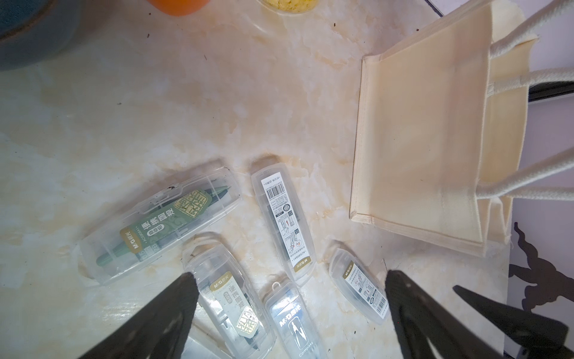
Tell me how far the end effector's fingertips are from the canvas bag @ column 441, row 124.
232 mm
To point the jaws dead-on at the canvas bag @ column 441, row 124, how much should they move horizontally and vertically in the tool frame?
168 mm to the right and 33 mm up
